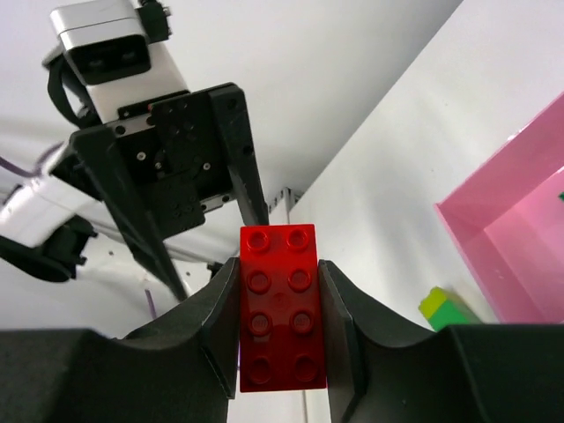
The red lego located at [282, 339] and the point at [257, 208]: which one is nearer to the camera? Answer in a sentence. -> From the camera's viewpoint, the closer of the red lego located at [282, 339] and the point at [257, 208] is the red lego located at [282, 339].
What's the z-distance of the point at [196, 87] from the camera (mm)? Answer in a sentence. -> In this image, the depth of the point at [196, 87] is roughly 711 millimetres.
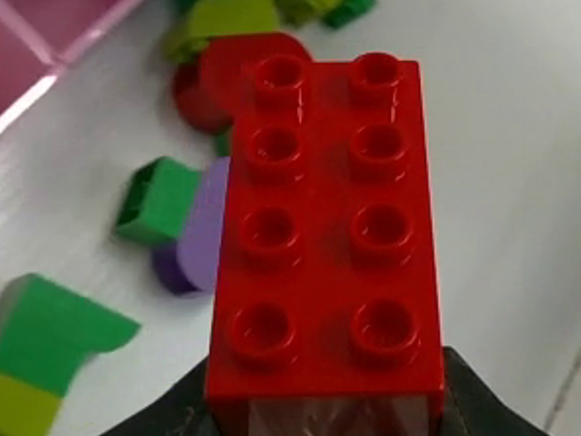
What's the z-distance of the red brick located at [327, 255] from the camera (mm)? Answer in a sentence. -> In this image, the depth of the red brick located at [327, 255] is roughly 111 millimetres.
